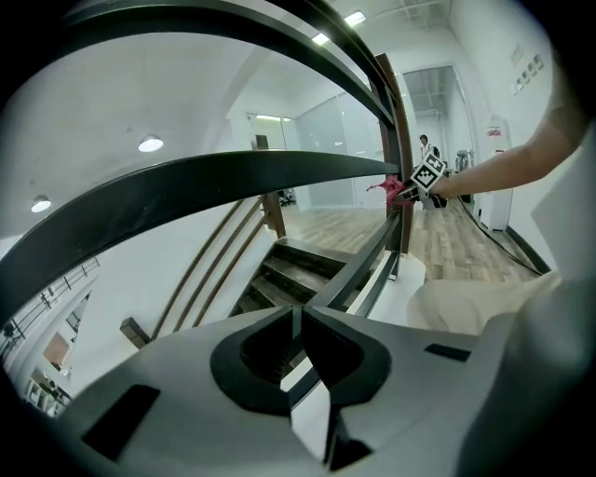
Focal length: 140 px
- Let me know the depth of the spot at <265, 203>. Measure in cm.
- Depth: 175.4 centimetres.
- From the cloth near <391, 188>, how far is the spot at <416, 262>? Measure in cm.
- Straight line: 59.8 centimetres.
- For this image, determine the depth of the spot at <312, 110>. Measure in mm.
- That's 2671 millimetres.
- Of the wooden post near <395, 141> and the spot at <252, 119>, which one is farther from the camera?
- The spot at <252, 119> is farther.
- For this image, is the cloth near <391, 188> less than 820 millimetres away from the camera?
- Yes
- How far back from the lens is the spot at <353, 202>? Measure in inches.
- The camera is 116.7 inches from the spot at <353, 202>.
